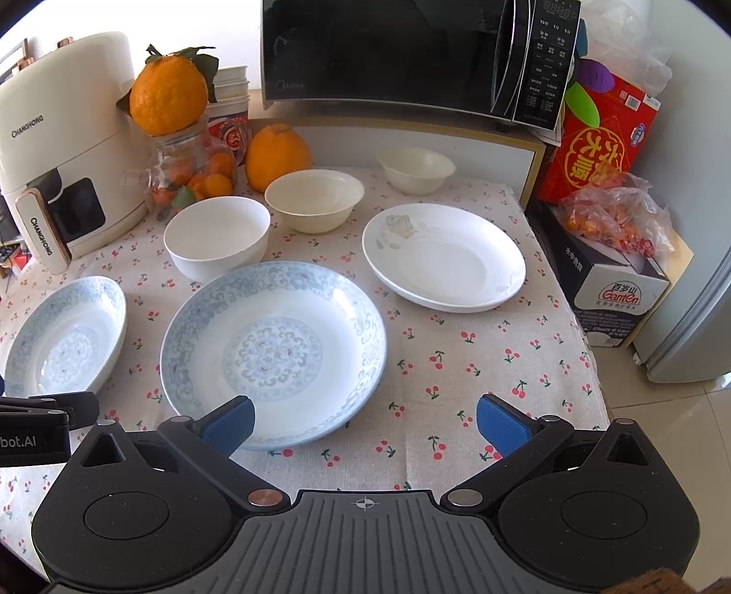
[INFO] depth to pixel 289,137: 39.4 cm
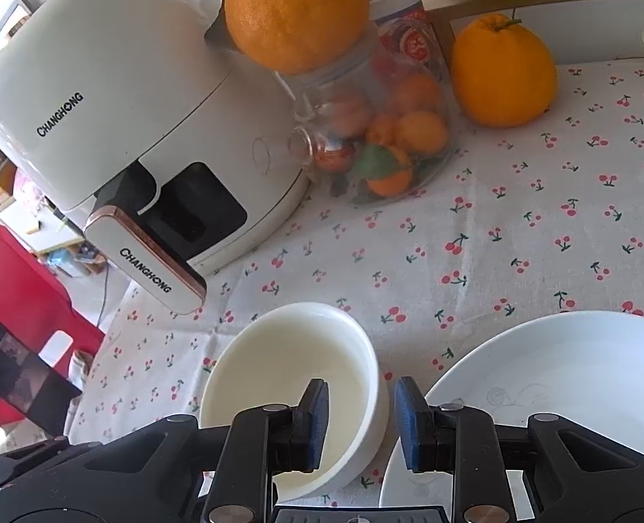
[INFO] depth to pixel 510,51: 28.6 cm
